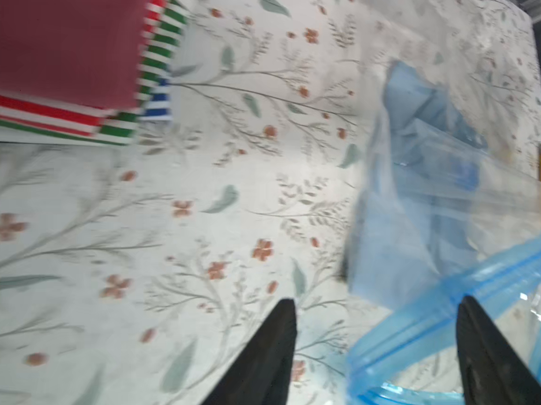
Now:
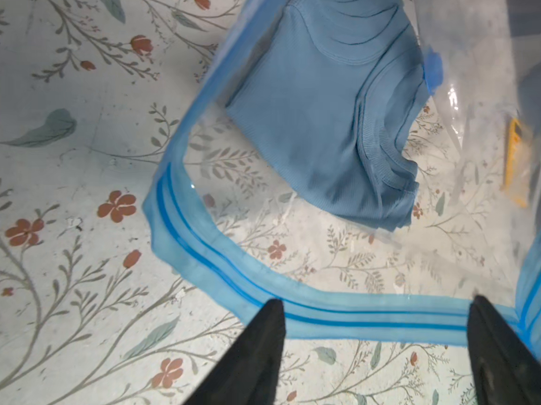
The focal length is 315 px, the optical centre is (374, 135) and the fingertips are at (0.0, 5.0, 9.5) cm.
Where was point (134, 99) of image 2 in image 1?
[268, 172]
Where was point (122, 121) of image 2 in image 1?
[262, 188]
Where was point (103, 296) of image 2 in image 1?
[258, 313]
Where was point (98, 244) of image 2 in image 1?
[253, 277]
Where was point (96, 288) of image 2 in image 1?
[254, 308]
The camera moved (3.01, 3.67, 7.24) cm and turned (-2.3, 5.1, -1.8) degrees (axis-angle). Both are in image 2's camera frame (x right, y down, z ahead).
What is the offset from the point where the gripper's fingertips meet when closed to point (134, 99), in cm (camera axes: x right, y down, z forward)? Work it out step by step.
In image 1: (268, 172)
Lens distortion: small
With the camera's turn undone = (268, 172) rotated by (2.3, -5.1, 1.8) degrees = (235, 156)
Disparity in x = 235 - 134 = 101 px
Pixels from centre = 235 - 374 = -139 px
Depth = (focal length × move right - pixels from centre × move ahead) / disparity = (315 × 3.01 - (-139) × 7.24) / 101 = (948.15 - (-1006.36)) / 101 = 1954.51 / 101 = 19.4 cm
Right of the camera = (x - centre x) × depth / focal length = (134 - 374) × 19.4 / 315 = -14.8 cm
Down from the camera = (y - centre y) × depth / focal length = (99 - 135) × 19.4 / 315 = -2.2 cm
From the fingertips = (right, down, depth) - fingertips = (-14.8, -2.2, 19.4) - (0.0, 5.0, 9.5) = (-14.8, -7.2, 9.9) cm
Between the fingers? no
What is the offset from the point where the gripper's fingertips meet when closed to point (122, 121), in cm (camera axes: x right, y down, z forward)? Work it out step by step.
In image 1: (262, 188)
Lens distortion: small
With the camera's turn undone = (262, 188) rotated by (2.3, -5.1, 1.8) degrees = (229, 173)
Disparity in x = 229 - 122 = 107 px
Pixels from centre = 229 - 374 = -145 px
Depth = (focal length × move right - pixels from centre × move ahead) / disparity = (315 × 3.01 - (-145) × 7.24) / 107 = (948.15 - (-1049.8)) / 107 = 1997.95 / 107 = 18.7 cm
Right of the camera = (x - centre x) × depth / focal length = (122 - 374) × 18.7 / 315 = -15.0 cm
Down from the camera = (y - centre y) × depth / focal length = (121 - 135) × 18.7 / 315 = -0.8 cm
From the fingertips = (right, down, depth) - fingertips = (-15.0, -0.8, 18.7) - (0.0, 5.0, 9.5) = (-15.0, -5.8, 9.2) cm
Between the fingers? no
